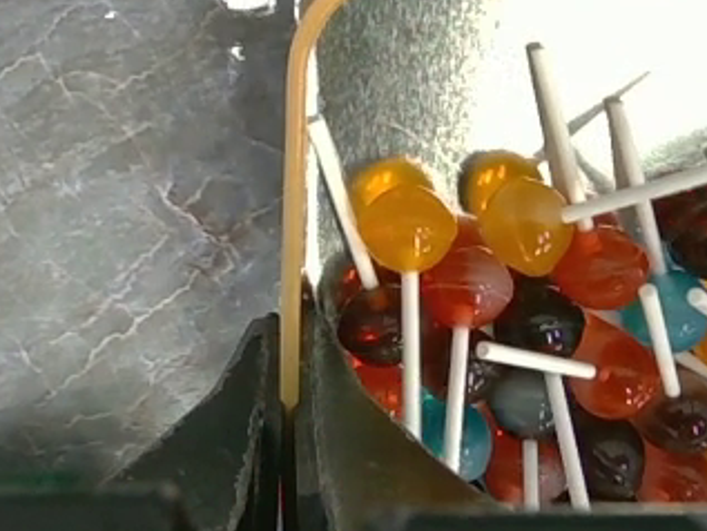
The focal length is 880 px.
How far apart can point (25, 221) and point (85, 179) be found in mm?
16

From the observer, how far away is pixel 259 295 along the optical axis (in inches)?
6.90

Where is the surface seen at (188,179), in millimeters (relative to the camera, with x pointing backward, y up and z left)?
(-166, 16, 32)

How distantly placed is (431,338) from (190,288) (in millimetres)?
49

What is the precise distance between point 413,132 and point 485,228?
0.02 meters

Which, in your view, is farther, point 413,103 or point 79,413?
point 79,413

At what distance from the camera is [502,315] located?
16.2cm

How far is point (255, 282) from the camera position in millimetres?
174

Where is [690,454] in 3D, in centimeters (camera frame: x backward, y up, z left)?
(-16.8, -3.5, -6.3)

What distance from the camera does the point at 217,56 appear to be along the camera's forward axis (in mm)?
156

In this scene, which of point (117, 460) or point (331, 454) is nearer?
point (331, 454)

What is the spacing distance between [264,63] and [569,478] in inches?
3.71

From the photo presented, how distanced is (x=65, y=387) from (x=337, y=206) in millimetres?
75

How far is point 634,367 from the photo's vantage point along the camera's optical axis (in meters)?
0.16

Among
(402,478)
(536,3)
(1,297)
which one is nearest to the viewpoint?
(402,478)

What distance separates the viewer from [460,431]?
0.16 metres

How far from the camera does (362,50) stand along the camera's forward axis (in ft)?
0.49

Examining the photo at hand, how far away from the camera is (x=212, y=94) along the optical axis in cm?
15.9

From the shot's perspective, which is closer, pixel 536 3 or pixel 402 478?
pixel 402 478

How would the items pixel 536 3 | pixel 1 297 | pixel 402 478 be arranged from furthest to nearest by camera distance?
1. pixel 1 297
2. pixel 536 3
3. pixel 402 478

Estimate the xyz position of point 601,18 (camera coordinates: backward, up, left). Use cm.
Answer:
(-14.9, 4.2, -4.2)

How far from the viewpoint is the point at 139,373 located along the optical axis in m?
0.18

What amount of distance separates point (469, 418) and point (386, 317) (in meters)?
0.03
